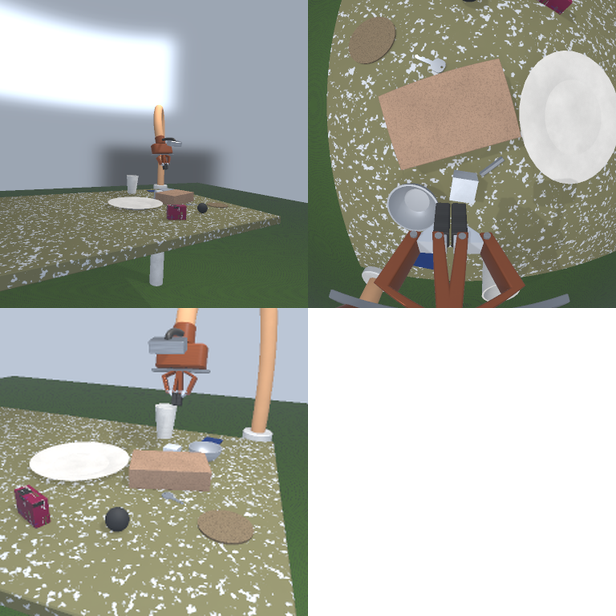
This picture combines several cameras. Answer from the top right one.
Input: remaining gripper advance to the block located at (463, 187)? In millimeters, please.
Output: About 97 mm.
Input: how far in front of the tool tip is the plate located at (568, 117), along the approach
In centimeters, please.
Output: About 15.6 cm.
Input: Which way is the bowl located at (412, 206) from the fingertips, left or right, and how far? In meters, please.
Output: 0.070 m to the left.
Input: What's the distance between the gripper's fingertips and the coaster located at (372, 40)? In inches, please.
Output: About 11.5 in.
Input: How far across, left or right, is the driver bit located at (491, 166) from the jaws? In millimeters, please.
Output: 60 mm to the right.
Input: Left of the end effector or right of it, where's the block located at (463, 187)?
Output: Right.
